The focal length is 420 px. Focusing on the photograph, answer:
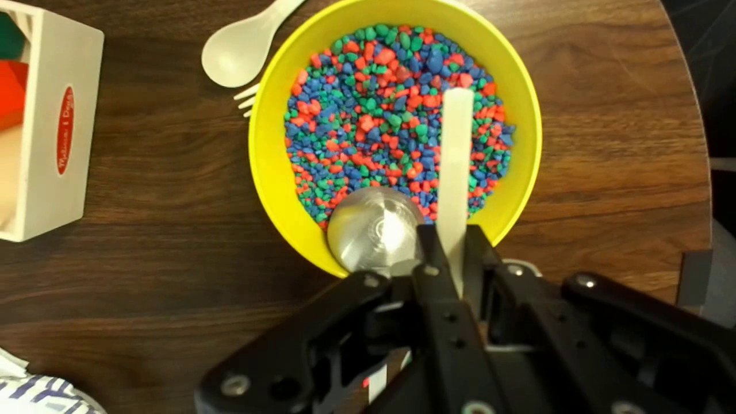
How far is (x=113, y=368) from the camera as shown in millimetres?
332

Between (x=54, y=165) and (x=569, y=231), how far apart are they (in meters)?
0.369

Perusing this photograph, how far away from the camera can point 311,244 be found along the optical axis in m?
0.266

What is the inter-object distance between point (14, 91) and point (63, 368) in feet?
0.689

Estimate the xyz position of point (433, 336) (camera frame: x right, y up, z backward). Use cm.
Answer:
(1.3, -2.8, -9.1)

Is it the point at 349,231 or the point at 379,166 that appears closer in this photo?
the point at 349,231

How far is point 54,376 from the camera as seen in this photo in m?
0.329

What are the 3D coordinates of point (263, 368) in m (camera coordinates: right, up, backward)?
(-0.022, -0.033, -0.087)

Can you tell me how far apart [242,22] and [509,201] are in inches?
8.35

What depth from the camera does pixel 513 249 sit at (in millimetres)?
344

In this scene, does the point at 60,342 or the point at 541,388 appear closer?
the point at 541,388

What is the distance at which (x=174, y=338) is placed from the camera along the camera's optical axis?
33.1cm

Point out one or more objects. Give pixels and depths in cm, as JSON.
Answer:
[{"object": "yellow bowl", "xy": [273, 178], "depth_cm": 26.0}, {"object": "white spoon", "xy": [234, 55], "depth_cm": 28.6}]

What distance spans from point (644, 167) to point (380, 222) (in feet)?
0.763

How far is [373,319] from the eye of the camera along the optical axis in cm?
11.6

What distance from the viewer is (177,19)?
0.285 metres

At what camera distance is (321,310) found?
0.107 metres

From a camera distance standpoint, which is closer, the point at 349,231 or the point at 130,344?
the point at 349,231
